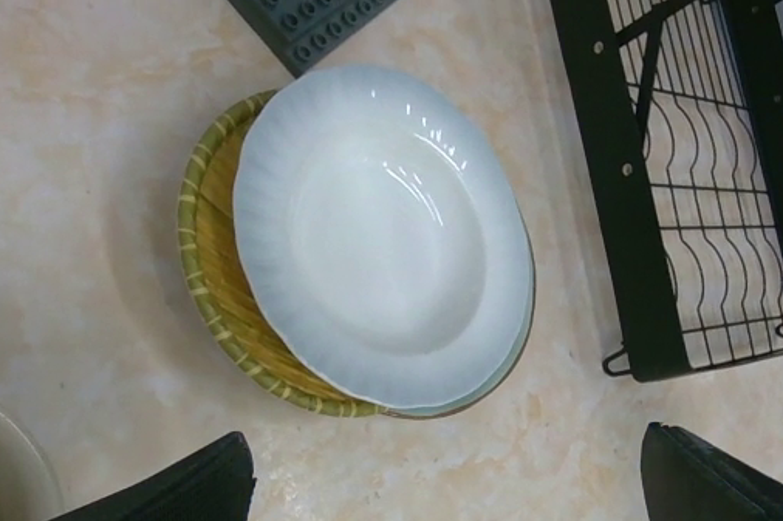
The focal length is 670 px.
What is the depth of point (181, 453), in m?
0.33
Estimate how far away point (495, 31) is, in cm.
51.5
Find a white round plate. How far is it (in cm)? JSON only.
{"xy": [382, 241], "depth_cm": 38.1}
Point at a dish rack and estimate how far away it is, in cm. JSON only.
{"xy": [729, 291], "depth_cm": 61.6}
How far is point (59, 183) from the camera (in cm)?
31.7
